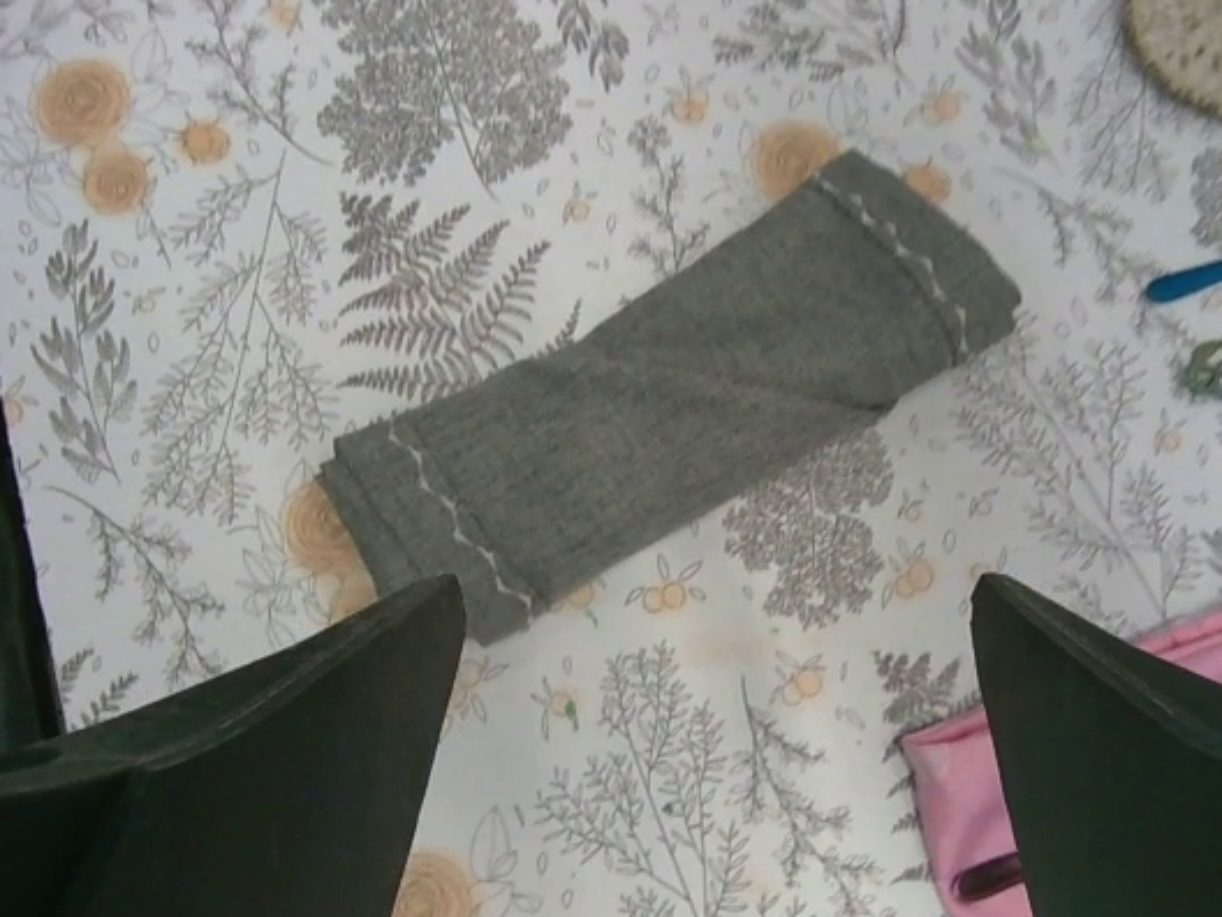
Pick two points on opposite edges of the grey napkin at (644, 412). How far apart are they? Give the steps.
Actual size ≈ 24.7 cm
Edges: (369, 568), (962, 234)
Apparent size = √((962 − 369)² + (568 − 234)²) = 681 px
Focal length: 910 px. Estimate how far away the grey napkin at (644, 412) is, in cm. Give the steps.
Distance = focal length × actual size ÷ apparent size = 910 × 24.7 ÷ 681 = 33.0 cm
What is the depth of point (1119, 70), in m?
0.40
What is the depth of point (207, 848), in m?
0.08
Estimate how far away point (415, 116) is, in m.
0.38
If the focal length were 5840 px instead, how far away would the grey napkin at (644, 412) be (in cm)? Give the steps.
Distance = focal length × actual size ÷ apparent size = 5840 × 24.7 ÷ 681 = 211.8 cm
